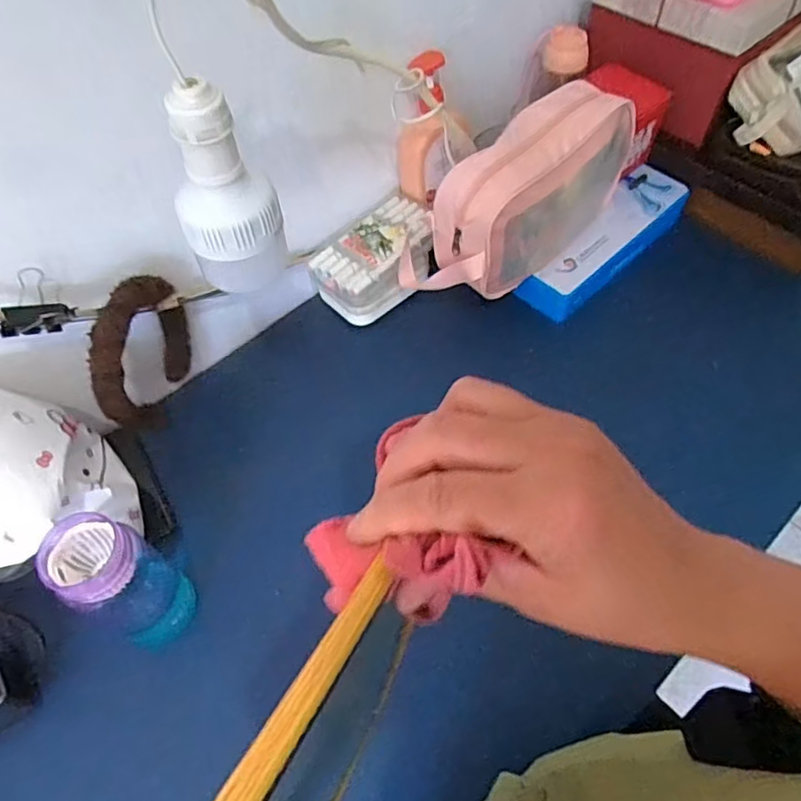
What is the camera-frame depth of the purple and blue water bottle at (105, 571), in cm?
52.4
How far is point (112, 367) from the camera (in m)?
0.606
